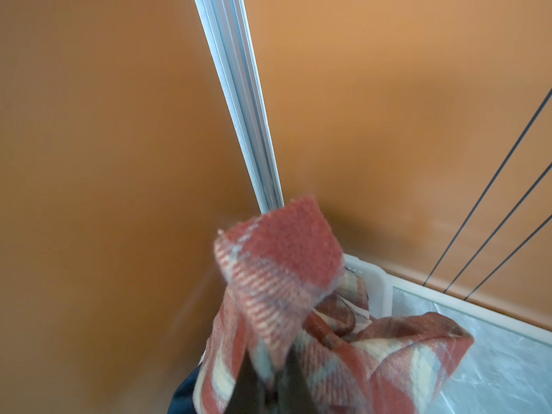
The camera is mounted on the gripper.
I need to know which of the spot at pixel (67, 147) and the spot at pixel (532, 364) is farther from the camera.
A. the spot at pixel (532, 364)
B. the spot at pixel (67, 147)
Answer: A. the spot at pixel (532, 364)
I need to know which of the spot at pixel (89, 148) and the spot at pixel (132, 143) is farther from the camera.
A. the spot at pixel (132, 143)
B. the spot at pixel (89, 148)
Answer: A. the spot at pixel (132, 143)
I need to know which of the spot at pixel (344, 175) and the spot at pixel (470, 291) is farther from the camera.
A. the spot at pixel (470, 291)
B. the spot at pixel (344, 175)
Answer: A. the spot at pixel (470, 291)
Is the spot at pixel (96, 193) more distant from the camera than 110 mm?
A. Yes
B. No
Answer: A. Yes
